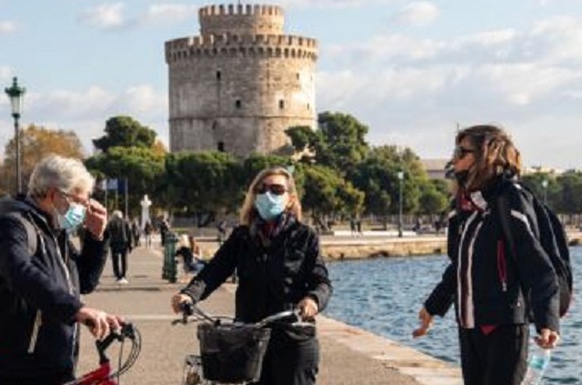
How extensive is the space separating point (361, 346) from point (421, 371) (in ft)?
8.22

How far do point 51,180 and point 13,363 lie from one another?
31.0 inches

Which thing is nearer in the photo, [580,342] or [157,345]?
[157,345]

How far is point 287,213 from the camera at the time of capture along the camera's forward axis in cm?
636

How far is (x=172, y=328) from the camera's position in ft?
55.2

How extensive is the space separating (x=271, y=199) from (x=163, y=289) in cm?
2068

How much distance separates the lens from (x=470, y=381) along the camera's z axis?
5.54 meters

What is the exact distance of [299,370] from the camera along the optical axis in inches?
243

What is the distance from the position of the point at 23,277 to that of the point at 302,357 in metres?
1.77

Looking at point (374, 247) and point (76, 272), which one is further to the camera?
point (374, 247)

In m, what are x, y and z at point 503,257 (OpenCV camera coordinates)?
(0.94, 0.29, 5.45)

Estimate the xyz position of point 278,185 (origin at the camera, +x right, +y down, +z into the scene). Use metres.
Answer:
(-0.06, -0.03, 6.27)

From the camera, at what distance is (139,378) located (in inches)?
455

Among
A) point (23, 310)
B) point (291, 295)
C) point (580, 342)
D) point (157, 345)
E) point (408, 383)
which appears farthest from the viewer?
point (580, 342)

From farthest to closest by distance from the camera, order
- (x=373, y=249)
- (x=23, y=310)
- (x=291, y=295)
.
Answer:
(x=373, y=249) → (x=291, y=295) → (x=23, y=310)

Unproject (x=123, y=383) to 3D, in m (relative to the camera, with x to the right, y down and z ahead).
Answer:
(-1.53, 1.75, 11.28)

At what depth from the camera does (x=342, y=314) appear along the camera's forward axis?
34.6 metres

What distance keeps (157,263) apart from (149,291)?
15.2 metres

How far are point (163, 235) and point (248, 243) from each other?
2460 cm

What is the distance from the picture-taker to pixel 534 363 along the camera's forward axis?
5550mm

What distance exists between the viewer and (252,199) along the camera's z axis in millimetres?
6325

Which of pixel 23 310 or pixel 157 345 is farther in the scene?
pixel 157 345

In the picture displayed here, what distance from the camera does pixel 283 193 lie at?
6.26m
